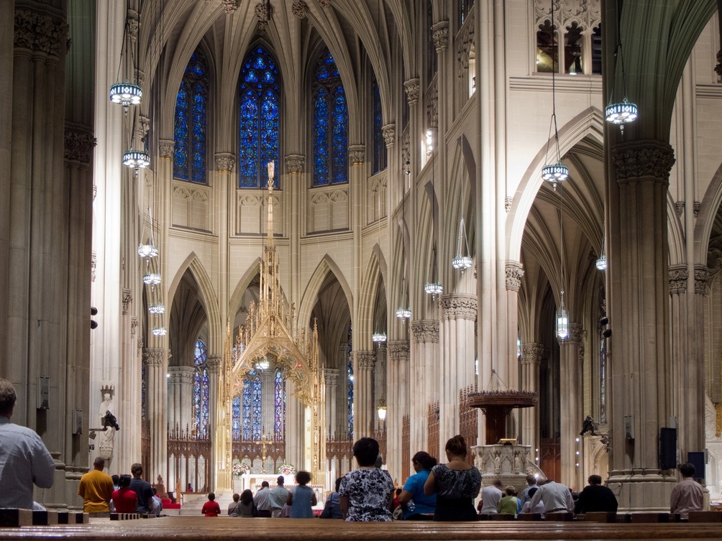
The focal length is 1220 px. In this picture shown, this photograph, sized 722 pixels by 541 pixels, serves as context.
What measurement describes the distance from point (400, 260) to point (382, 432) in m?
6.85

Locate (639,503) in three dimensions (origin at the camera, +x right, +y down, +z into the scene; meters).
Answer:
(4.33, 3.62, 19.02)

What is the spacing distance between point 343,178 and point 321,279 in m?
4.09

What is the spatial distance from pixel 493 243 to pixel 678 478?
7.33 meters

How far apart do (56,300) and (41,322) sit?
0.35 metres

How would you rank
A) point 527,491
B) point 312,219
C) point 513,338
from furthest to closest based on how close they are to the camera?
point 312,219 → point 513,338 → point 527,491

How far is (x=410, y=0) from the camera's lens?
39.6m

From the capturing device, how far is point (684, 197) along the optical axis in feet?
93.7

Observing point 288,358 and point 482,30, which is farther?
point 288,358

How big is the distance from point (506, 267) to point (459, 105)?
6278 millimetres

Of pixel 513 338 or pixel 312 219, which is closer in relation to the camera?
pixel 513 338

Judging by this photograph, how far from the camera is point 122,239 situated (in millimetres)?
30623

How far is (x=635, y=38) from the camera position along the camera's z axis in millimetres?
21080

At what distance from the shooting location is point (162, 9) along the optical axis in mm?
41951

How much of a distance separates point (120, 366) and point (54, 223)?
650 inches

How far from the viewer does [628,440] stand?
19664mm

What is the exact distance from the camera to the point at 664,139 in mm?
20808

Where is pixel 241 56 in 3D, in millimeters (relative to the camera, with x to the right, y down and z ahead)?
(-4692, -8449, 47938)

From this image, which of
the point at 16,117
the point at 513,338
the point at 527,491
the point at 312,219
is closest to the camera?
the point at 16,117

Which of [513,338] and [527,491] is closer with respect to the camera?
[527,491]

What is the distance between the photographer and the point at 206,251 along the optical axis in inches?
1841

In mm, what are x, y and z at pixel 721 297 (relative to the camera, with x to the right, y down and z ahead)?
(10098, 745, 34360)

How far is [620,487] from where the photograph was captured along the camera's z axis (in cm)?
1944
